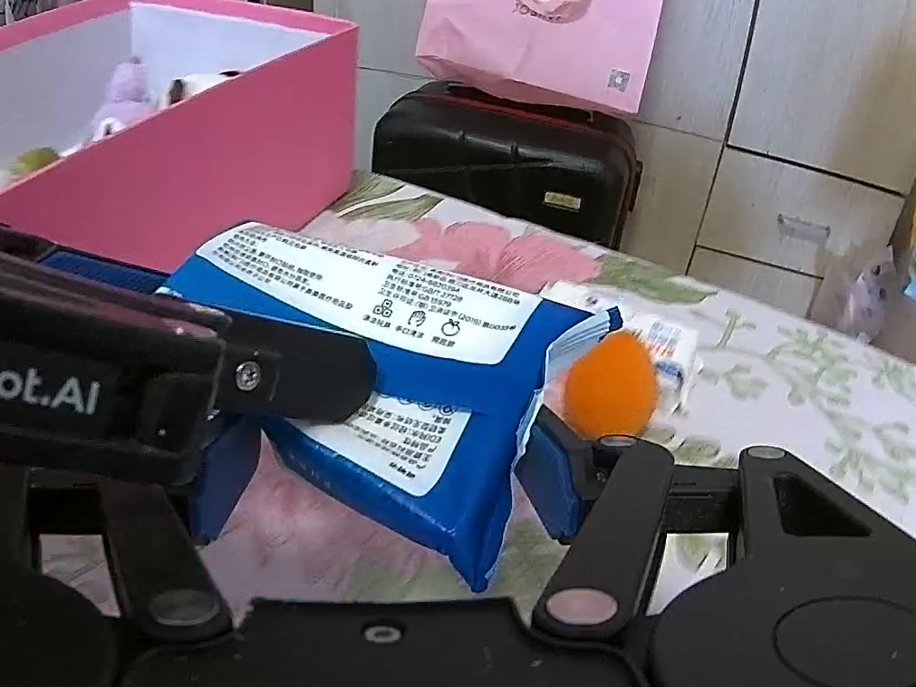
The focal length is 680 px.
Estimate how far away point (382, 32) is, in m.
1.067
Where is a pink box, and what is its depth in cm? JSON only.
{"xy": [261, 147], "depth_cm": 33.1}
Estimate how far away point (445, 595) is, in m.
0.212
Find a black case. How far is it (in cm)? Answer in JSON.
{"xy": [553, 168], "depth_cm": 83.8}
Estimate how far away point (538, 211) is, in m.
0.869
